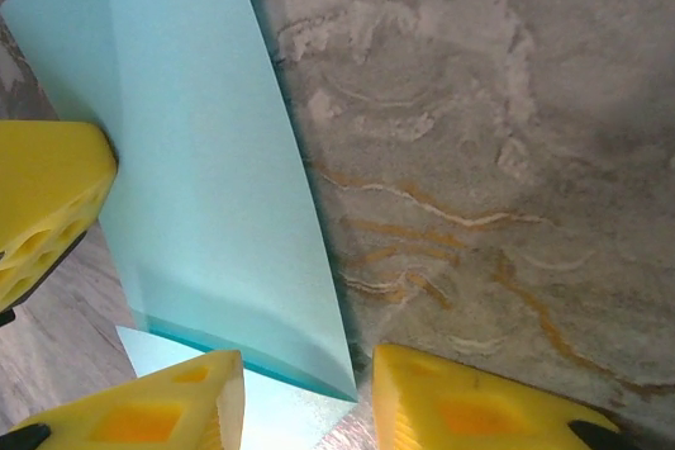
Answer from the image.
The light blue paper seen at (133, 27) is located 8.0 centimetres from the end effector's fingertips.
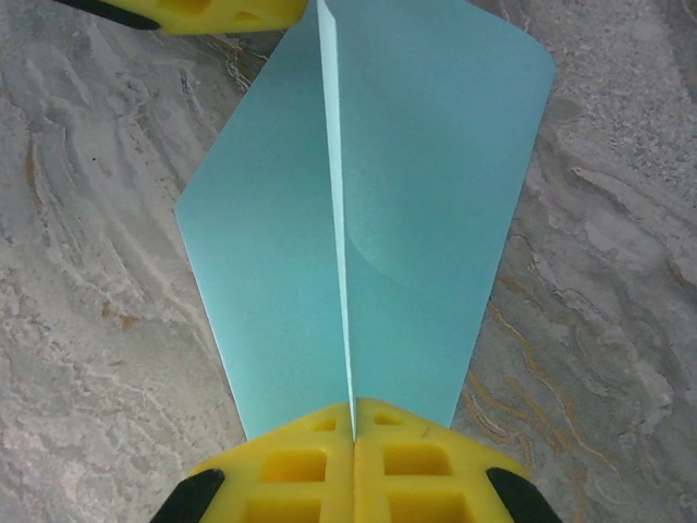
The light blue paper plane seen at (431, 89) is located 11.3 centimetres from the end effector's fingertips.
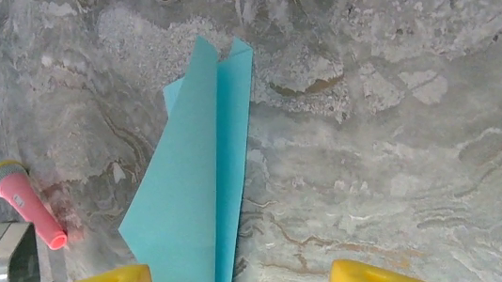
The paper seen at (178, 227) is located 11.0 centimetres from the end effector's fingertips.
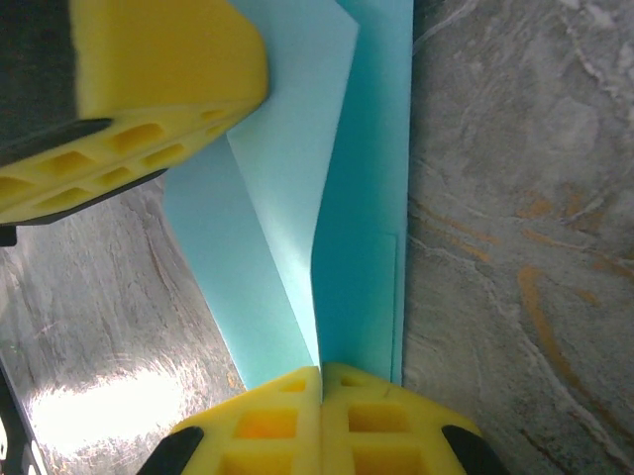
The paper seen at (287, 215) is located 4.3 centimetres from the end effector's fingertips.
